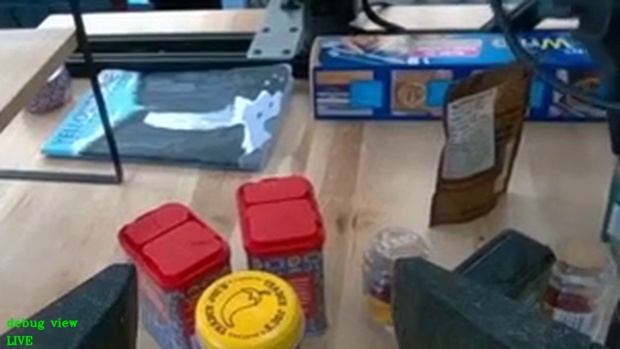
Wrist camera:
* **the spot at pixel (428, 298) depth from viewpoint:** 3.7 inches
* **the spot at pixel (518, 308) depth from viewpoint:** 3.5 inches
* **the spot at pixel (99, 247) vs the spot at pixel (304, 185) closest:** the spot at pixel (304, 185)
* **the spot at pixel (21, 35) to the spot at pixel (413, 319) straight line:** 18.2 inches
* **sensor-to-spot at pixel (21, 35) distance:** 18.8 inches
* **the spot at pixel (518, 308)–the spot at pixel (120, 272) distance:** 2.2 inches
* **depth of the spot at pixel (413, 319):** 4.0 inches
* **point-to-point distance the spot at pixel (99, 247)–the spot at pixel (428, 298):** 17.6 inches
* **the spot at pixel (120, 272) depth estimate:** 3.8 inches
